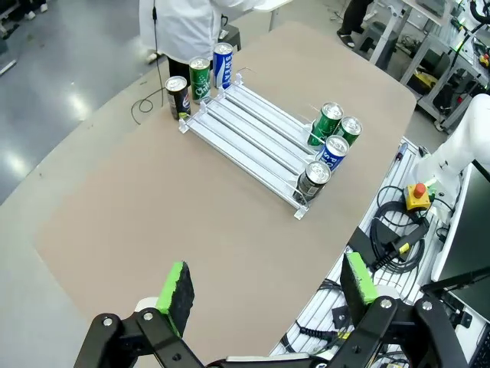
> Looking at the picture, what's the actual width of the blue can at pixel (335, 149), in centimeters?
4.5 centimeters or so.
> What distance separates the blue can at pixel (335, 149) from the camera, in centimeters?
About 53.9 centimeters.
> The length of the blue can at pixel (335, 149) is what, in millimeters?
Roughly 63 millimeters at its longest.
